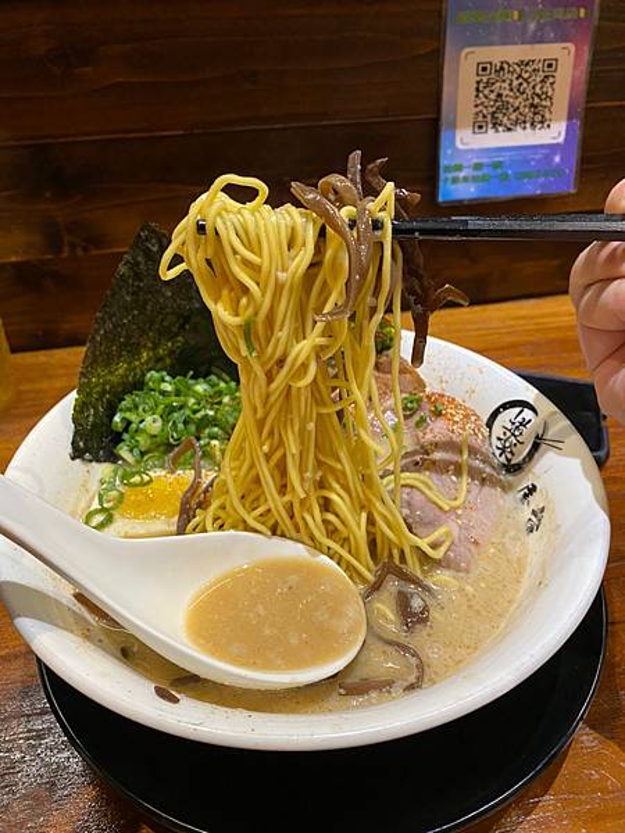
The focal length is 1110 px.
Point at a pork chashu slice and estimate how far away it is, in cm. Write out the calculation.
Location: (445, 465)
Edge pixels: (403, 360), (478, 551)
Size in pixels = √((478 − 403)² + (551 − 360)²) = 205 px
Real size ≈ 7.8 cm
Distance from the camera = focal length × real size ÷ size in pixels = 1110 × 7.8 ÷ 205 = 42.2 cm
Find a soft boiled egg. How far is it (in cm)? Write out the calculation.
Location: (149, 506)
Edge pixels: (103, 531), (211, 472)
Size in pixels = √((211 − 103)² + (531 − 472)²) = 123 px
Real size ≈ 4.7 cm
Distance from the camera = focal length × real size ÷ size in pixels = 1110 × 4.7 ÷ 123 = 42.4 cm
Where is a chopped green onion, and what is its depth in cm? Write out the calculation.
Location: (175, 415)
Edge pixels: (120, 438), (239, 393)
Size in pixels = √((239 − 120)² + (438 − 393)²) = 127 px
Real size ≈ 5.2 cm
Distance from the camera = focal length × real size ÷ size in pixels = 1110 × 5.2 ÷ 127 = 45.4 cm
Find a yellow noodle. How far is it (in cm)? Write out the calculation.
Location: (295, 383)
Edge pixels: (245, 178), (361, 578)
Size in pixels = √((361 − 245)² + (578 − 178)²) = 416 px
Real size ≈ 13.8 cm
Distance from the camera = focal length × real size ÷ size in pixels = 1110 × 13.8 ÷ 416 = 36.8 cm
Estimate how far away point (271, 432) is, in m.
0.38
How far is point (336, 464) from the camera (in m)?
0.38
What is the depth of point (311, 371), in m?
0.36
